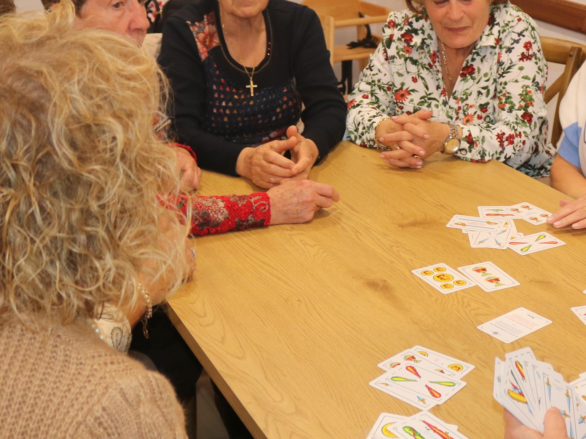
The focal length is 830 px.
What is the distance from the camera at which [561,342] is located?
1.63 m

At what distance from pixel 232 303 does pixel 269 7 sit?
1473 millimetres

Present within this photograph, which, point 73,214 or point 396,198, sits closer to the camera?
point 73,214

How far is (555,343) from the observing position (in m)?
1.63

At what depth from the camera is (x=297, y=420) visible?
1460 mm

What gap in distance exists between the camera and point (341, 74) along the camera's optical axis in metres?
6.17

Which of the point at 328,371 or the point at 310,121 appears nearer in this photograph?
the point at 328,371

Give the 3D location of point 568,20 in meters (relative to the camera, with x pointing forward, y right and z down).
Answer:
(4.33, 1.49, -1.08)

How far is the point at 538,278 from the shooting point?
1882 mm

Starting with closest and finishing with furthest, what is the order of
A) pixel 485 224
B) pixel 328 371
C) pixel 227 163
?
pixel 328 371, pixel 485 224, pixel 227 163

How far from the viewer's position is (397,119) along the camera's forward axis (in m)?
2.65

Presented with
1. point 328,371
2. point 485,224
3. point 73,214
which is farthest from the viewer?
point 485,224

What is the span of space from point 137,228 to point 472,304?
2.94ft

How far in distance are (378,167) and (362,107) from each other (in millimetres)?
339

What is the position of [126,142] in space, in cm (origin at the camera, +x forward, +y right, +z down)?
(112, -21, -10)

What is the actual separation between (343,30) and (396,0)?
1.69 feet

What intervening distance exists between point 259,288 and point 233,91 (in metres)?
1.15

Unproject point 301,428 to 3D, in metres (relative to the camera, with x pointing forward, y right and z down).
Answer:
(1.44, 0.02, 0.35)

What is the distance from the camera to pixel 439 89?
9.88 feet

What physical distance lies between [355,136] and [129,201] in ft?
5.89

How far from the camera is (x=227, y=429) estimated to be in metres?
2.74

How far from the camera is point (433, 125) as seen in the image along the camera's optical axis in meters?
2.60
